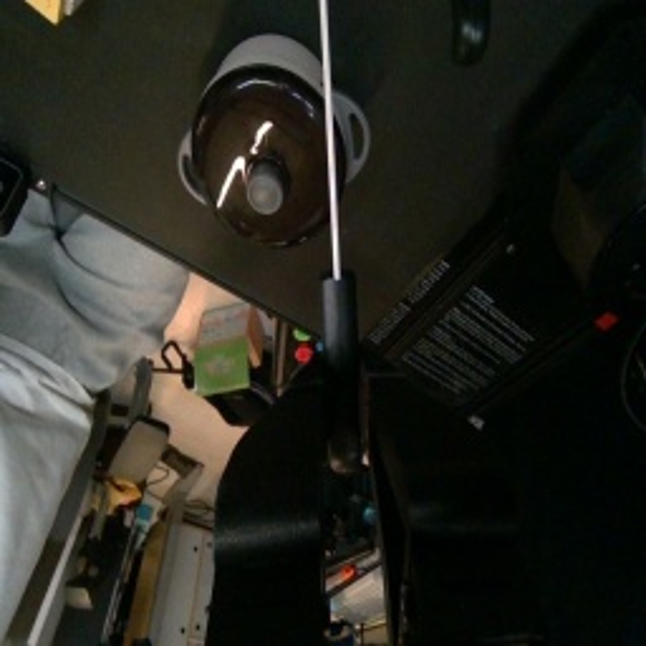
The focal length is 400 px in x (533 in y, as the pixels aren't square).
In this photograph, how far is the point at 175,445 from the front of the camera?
2382 millimetres

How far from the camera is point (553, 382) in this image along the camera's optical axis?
0.506 metres

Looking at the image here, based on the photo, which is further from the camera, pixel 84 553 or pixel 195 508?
pixel 195 508

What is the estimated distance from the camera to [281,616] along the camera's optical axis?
0.215 ft

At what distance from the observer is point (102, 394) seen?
1.050 metres

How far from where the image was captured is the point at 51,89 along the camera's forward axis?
1.101 feet

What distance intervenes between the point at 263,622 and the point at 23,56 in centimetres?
40.2

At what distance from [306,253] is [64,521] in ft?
3.146

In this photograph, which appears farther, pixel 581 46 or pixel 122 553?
pixel 122 553

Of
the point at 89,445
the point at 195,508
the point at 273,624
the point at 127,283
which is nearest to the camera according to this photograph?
the point at 273,624

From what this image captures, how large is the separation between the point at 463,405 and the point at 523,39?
1.224 ft

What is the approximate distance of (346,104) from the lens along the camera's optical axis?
279 mm

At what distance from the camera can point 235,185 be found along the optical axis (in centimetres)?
30.0

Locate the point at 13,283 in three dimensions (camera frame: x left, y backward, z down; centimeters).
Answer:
(54.2, -68.2, -5.0)

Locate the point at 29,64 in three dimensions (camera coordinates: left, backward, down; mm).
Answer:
(245, -324, -160)

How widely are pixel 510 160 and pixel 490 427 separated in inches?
12.19

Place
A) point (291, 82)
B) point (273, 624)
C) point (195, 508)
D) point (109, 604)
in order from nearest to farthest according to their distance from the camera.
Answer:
point (273, 624), point (291, 82), point (109, 604), point (195, 508)

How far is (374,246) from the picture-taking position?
1.354ft

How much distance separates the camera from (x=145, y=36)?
30.6 cm

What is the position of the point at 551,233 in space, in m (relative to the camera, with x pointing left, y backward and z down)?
(-0.212, -0.370, -0.063)

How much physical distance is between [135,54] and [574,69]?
0.343m

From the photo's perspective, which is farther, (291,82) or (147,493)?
(147,493)

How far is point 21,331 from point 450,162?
77.2 cm
